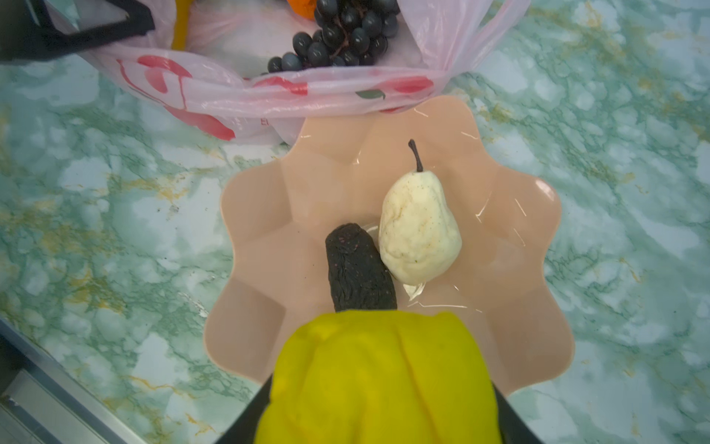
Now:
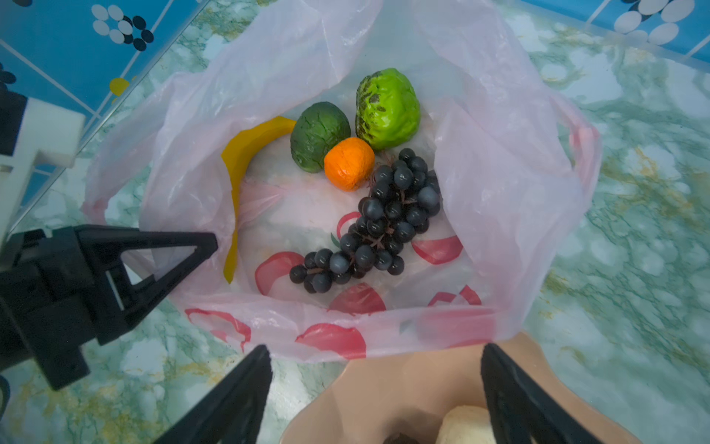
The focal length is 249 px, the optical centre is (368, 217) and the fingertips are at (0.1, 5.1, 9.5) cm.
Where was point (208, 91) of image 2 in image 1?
out of view
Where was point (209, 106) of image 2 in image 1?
out of view
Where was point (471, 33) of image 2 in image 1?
out of view
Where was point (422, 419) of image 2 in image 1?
[371, 223]
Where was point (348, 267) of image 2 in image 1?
[300, 64]
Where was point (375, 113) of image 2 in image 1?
out of view
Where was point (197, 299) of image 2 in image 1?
[130, 50]
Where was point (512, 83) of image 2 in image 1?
out of view
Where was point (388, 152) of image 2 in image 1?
out of view
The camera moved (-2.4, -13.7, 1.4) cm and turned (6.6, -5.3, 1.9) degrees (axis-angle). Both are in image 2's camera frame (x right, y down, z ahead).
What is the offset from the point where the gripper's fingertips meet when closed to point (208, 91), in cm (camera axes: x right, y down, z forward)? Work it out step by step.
In image 1: out of view, so can't triangulate
Depth ≈ 16.5 cm
Right of the camera ≈ -10.7 cm
Down from the camera ≈ -7.9 cm
From the fingertips = (right, down, depth) − fingertips = (-10.7, -7.9, 16.5) − (0.1, 5.1, 9.5) = (-10.8, -13.0, 7.0) cm
Is that point where the fingertips would close? no
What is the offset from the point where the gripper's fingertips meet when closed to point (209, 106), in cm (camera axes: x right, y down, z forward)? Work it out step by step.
In image 1: out of view, so can't triangulate
Depth ≈ 16.7 cm
Right of the camera ≈ -10.8 cm
Down from the camera ≈ -7.0 cm
From the fingertips = (right, down, depth) − fingertips = (-10.8, -7.0, 16.7) − (0.1, 5.1, 9.5) = (-10.9, -12.1, 7.2) cm
Is that point where the fingertips would close? no
